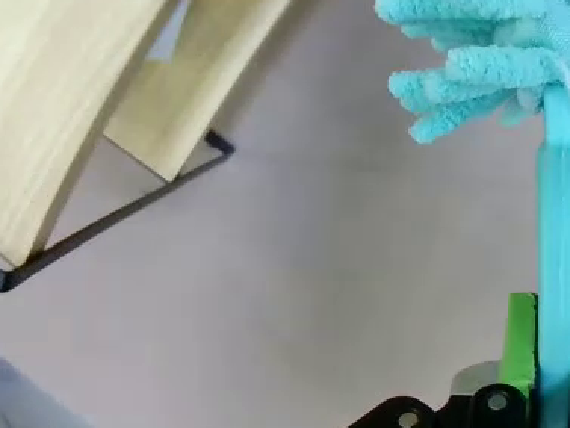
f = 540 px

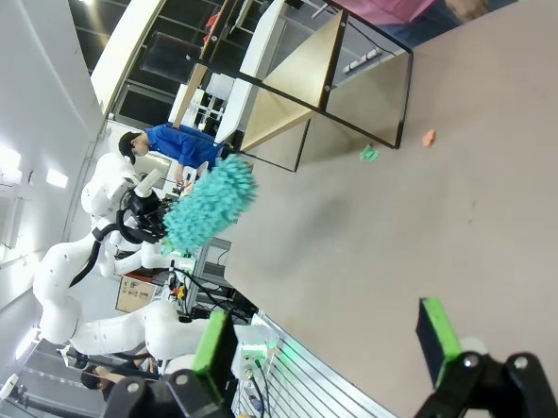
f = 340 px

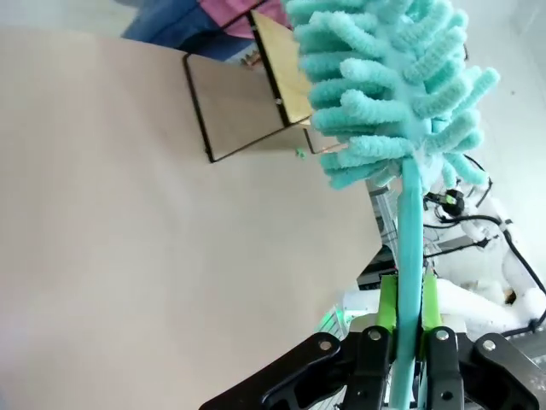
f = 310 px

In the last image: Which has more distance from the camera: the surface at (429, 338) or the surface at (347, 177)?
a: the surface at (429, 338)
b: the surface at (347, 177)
b
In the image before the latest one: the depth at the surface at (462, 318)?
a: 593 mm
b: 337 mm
b
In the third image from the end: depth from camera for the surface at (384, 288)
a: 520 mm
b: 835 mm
a
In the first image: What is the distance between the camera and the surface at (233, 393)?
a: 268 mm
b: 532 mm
b
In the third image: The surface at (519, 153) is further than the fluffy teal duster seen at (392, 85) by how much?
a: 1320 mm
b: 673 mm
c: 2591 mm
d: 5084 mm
c
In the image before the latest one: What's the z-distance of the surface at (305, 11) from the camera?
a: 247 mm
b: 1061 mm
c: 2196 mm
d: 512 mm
c
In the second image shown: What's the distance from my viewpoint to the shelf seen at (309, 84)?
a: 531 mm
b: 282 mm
a
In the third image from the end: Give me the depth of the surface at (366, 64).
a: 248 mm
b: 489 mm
b
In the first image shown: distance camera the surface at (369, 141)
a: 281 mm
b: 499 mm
b
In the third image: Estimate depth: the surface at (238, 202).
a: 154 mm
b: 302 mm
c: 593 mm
c
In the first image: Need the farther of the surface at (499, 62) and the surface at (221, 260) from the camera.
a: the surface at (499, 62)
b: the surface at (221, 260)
b
